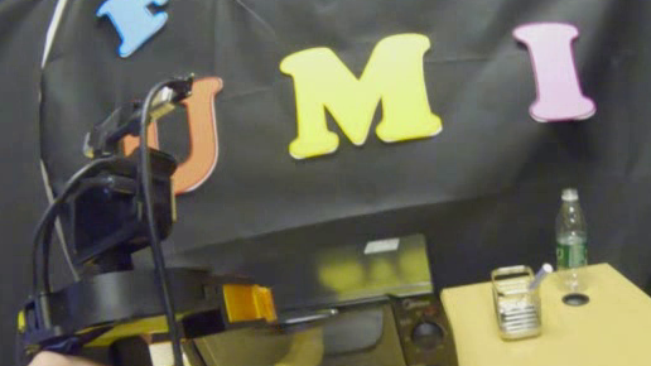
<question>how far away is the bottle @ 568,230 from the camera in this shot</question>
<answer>66.1 centimetres</answer>
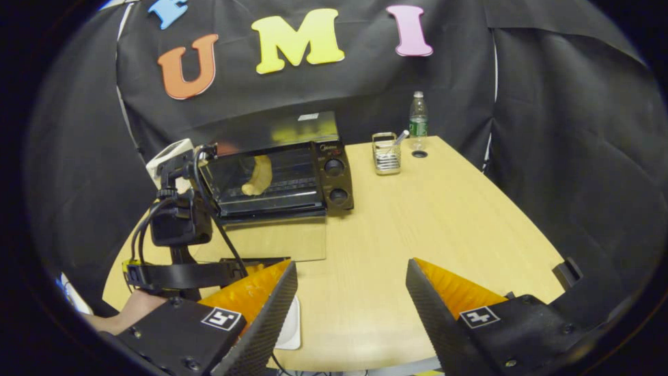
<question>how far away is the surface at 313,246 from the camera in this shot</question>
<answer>42.5 centimetres</answer>
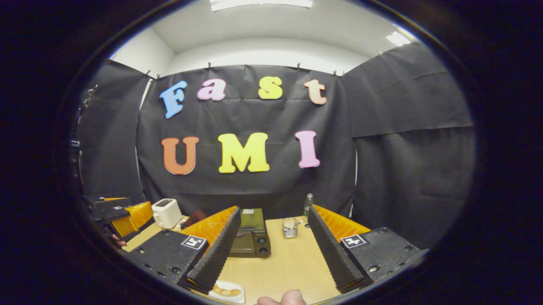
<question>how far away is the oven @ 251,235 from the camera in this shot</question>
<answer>39.6 centimetres</answer>
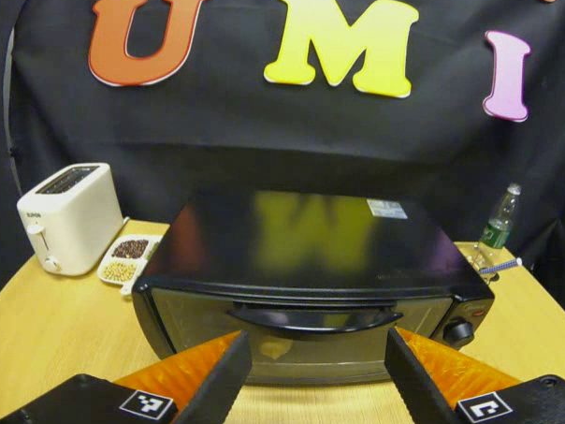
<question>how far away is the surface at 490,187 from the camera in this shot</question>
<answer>71.2 centimetres</answer>
